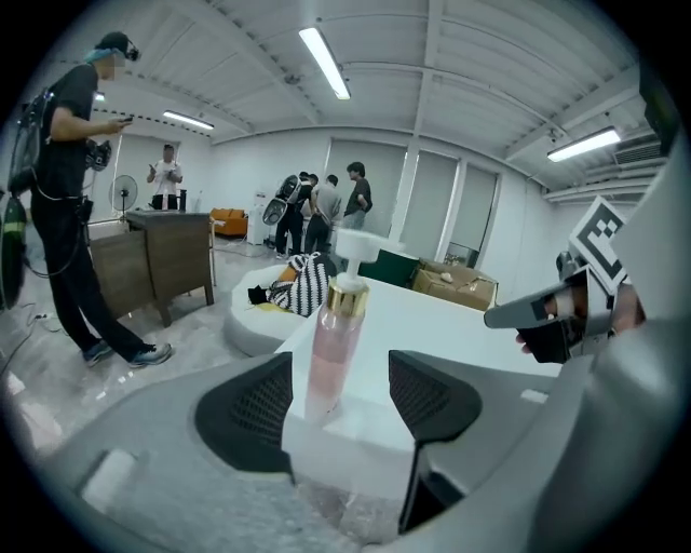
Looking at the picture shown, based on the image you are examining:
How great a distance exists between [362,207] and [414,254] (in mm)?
1610

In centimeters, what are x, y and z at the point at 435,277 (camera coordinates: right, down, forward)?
(111.2, 4.0, 184.1)

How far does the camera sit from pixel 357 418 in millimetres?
221

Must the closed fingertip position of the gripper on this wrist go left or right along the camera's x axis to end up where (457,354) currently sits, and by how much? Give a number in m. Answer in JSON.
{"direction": "right", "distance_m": 0.358}

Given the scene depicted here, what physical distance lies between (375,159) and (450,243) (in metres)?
2.235

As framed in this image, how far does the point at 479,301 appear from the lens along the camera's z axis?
4.783 feet

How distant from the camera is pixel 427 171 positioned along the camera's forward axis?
2.646 m

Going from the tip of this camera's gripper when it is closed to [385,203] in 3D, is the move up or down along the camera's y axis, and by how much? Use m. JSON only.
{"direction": "up", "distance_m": 1.437}

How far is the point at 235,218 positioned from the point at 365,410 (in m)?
4.435

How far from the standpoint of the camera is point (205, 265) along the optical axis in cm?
106.8

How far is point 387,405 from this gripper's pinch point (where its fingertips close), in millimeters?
250

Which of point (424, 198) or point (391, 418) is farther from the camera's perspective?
point (424, 198)

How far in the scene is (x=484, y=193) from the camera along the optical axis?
94.57 inches

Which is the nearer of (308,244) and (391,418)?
(391,418)

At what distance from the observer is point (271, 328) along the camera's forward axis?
0.833 metres

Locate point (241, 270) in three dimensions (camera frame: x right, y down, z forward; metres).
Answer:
(-1.414, -0.044, 2.026)

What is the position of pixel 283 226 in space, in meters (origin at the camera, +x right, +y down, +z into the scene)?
(-1.066, -0.832, 2.700)

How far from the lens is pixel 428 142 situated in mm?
2388

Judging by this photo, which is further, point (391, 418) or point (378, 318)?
point (378, 318)

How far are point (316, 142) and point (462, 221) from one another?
3.393 metres

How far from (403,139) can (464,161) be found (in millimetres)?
1238

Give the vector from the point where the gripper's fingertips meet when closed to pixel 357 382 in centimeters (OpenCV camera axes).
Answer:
(1.9, 16.8, 18.4)

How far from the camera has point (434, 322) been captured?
607 mm

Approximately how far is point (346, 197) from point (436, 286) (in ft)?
8.252

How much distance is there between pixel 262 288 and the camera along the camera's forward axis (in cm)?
113.3

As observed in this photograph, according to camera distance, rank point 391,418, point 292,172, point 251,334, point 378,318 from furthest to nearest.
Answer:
point 292,172 → point 251,334 → point 378,318 → point 391,418

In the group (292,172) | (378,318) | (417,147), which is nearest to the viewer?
(378,318)
